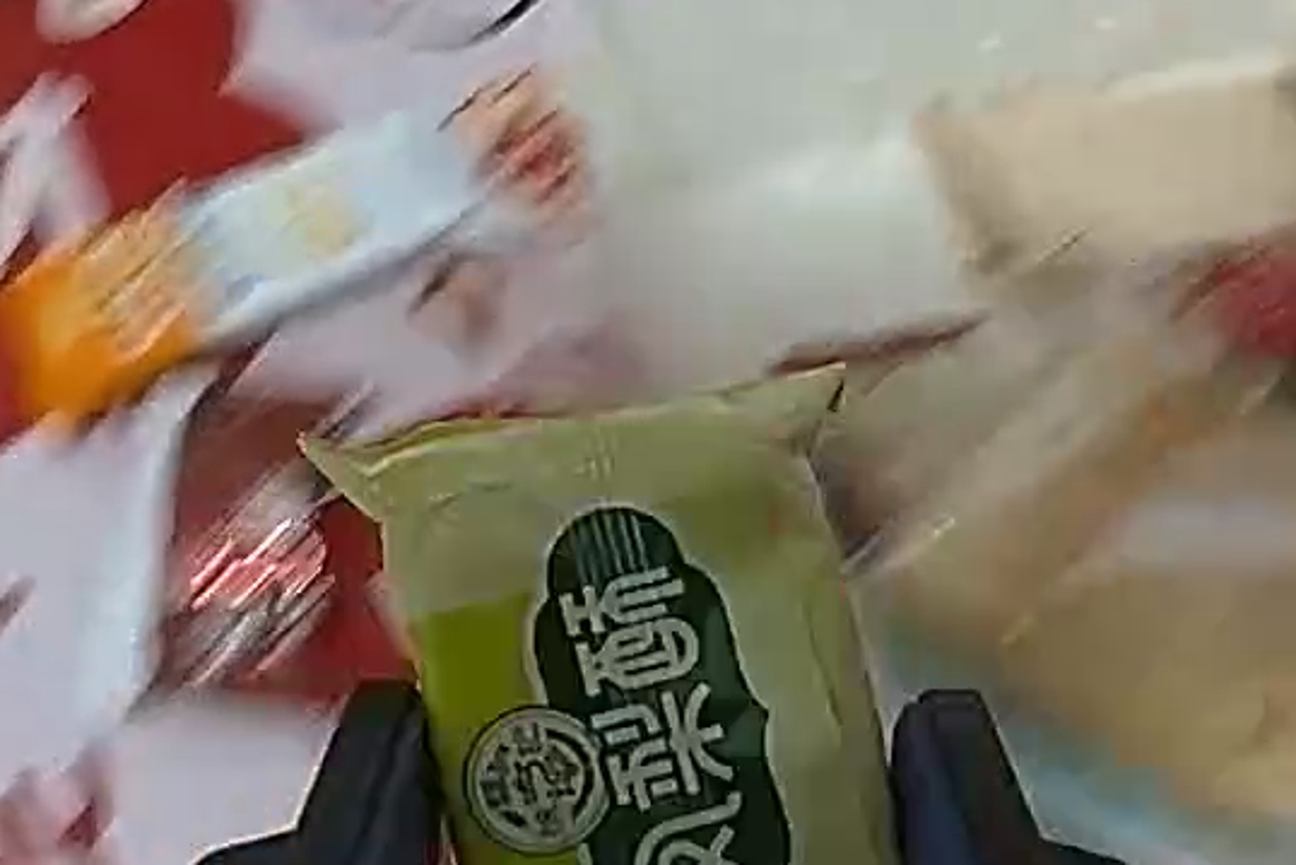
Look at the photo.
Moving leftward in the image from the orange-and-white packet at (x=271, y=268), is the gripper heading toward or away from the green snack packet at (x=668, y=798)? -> away from
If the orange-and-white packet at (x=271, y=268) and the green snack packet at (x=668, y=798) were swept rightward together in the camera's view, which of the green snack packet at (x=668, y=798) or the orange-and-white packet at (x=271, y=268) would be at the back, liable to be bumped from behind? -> the orange-and-white packet
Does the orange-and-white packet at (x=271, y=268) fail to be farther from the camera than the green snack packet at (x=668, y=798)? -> no
